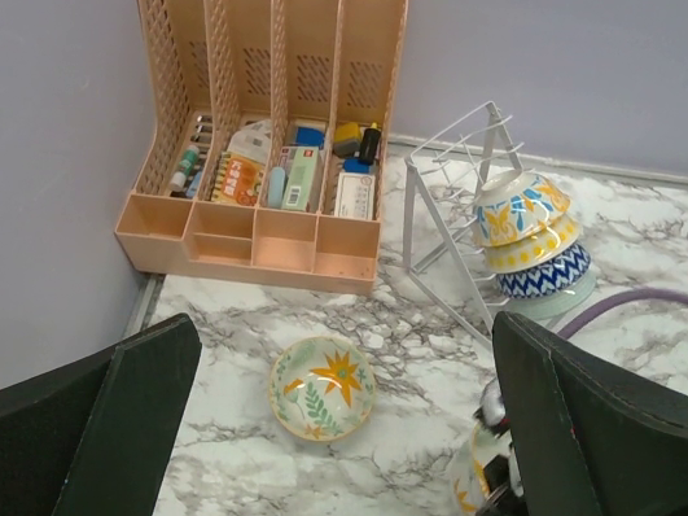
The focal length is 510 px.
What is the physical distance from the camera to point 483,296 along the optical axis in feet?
2.335

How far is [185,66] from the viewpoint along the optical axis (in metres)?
0.786

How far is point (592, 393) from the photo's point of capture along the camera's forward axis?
8.3 cm

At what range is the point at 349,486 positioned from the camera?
1.868ft

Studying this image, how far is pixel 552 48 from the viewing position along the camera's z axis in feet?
2.320

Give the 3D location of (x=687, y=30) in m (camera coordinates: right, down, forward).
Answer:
(0.465, -0.308, 0.658)

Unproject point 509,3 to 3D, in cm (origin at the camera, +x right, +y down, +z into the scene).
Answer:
(22.2, -34.1, 66.5)

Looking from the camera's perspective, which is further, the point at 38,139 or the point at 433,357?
the point at 433,357

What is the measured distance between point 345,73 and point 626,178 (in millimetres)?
515

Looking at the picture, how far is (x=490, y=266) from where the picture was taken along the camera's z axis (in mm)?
603

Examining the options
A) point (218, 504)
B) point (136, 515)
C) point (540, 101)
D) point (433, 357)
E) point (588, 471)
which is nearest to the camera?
point (588, 471)

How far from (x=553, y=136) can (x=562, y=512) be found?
837 mm

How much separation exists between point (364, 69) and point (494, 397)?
57.4 cm

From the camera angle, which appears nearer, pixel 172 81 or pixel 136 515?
pixel 136 515

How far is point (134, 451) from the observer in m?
0.112

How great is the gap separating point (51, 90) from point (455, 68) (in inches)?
21.02

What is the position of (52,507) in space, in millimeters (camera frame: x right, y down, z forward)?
(-48, 41, 85)

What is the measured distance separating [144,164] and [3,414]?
664mm

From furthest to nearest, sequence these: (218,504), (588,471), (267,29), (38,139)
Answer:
(267,29)
(218,504)
(38,139)
(588,471)

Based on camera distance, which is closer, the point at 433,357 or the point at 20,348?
the point at 20,348

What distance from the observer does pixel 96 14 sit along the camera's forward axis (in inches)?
21.32

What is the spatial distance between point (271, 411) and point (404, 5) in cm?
52.0

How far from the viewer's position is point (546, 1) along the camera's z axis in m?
0.656
